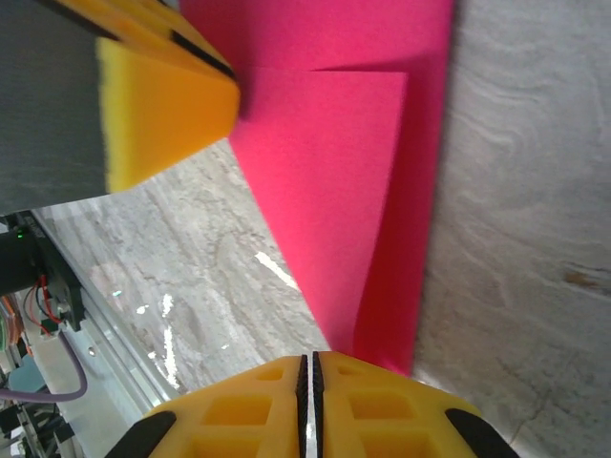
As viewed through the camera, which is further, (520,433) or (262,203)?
(262,203)

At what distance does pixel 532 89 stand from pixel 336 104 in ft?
0.14

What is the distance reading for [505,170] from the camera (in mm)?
69

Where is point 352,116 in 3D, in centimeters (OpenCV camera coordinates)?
(1.1, -2.6, 8.7)

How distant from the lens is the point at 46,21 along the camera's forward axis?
0.07 metres

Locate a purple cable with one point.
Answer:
[58, 398]

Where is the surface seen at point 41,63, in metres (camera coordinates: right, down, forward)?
(-0.051, -0.032, 0.071)

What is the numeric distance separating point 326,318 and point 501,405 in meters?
0.05

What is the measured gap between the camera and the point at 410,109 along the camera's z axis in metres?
0.08

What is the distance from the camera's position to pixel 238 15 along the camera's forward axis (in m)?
0.10

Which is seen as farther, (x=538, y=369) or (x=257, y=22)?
(x=257, y=22)

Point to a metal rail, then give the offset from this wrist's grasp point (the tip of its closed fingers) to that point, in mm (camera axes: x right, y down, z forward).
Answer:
(115, 372), offset (-174, 94, 240)

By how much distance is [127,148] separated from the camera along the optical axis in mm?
84

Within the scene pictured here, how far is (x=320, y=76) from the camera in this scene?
91 millimetres

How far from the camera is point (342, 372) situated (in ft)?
0.26

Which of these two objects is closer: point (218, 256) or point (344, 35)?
point (344, 35)

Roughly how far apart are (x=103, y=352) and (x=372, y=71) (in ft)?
1.19

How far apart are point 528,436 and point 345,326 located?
49 millimetres

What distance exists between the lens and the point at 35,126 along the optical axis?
77 mm
